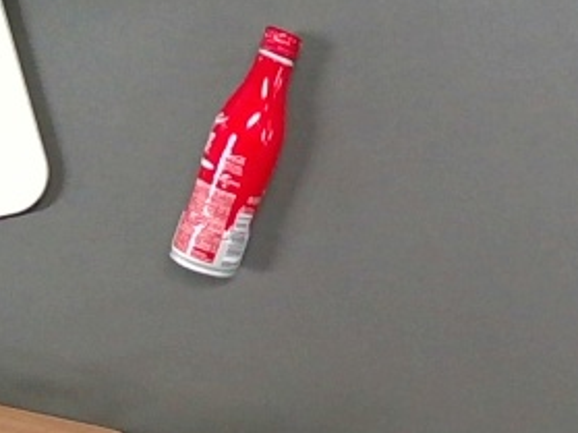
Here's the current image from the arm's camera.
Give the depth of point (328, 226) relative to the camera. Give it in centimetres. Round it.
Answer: I'd say 64 centimetres.
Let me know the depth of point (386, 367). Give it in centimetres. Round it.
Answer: Point (386, 367) sits about 65 centimetres away.
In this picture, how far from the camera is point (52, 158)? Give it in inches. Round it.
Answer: It's 26 inches away.
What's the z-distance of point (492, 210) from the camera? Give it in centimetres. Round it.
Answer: The camera is 62 centimetres from point (492, 210).
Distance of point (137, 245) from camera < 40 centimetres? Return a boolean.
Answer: false
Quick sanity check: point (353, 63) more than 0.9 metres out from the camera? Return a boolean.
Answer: false
